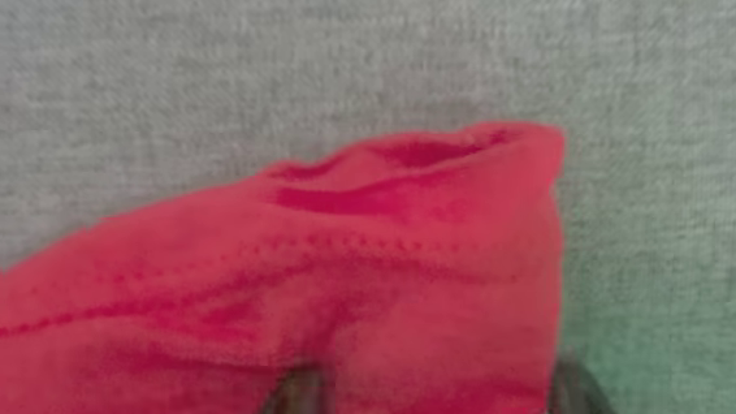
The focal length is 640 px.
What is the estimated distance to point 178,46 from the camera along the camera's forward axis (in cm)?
11.2

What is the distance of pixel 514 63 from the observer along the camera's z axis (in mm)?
101

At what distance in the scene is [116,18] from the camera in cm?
11.4

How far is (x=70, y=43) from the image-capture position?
116 mm

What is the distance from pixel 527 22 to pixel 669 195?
0.034 meters

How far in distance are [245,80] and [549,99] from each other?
4.9 centimetres

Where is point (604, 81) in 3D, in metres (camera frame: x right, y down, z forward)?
(0.036, -0.019, 0.099)

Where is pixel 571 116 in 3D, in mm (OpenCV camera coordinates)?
(31, -14, 99)

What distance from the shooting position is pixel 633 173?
3.83 inches

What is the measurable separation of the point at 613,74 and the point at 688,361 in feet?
0.149

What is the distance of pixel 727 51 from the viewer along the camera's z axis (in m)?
0.095

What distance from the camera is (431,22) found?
0.104 meters

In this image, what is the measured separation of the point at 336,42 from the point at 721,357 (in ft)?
0.255

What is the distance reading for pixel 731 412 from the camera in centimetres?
9.2

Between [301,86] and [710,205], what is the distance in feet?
0.219

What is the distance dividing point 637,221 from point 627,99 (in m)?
0.019

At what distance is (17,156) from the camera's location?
0.117 meters

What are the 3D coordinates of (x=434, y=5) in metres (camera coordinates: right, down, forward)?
(0.011, -0.031, 0.104)
